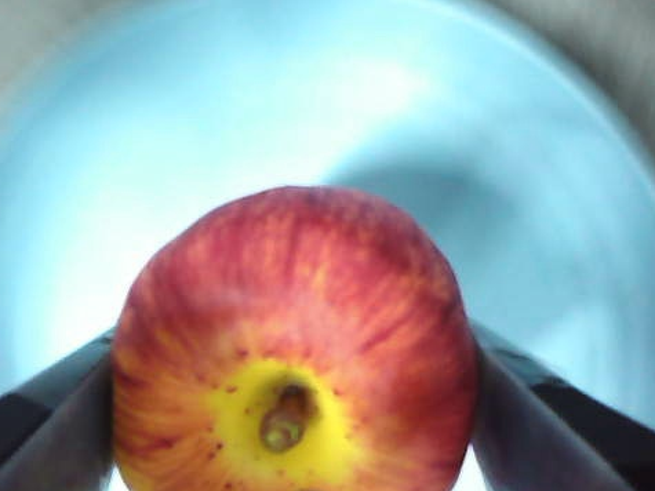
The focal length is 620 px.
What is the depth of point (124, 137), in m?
0.19
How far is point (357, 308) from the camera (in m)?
0.09
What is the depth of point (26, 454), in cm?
8.4
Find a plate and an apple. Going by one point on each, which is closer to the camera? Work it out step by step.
Plate: pixel (246, 79), depth ~ 18.2 cm
Apple: pixel (294, 349), depth ~ 9.4 cm
Compare the depths: 9.4 < 18.2
Closer: apple
